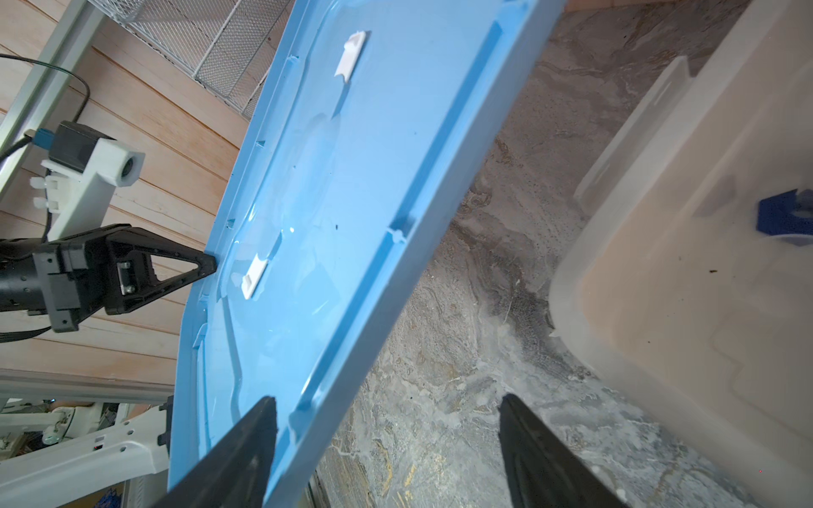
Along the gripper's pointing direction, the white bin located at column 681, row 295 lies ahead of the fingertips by 0.125 m.
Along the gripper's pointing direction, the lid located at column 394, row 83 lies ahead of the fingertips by 0.076 m.
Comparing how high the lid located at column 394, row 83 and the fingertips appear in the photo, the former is higher.
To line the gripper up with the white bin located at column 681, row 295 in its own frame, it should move 0.241 m to the right and 0.047 m down.
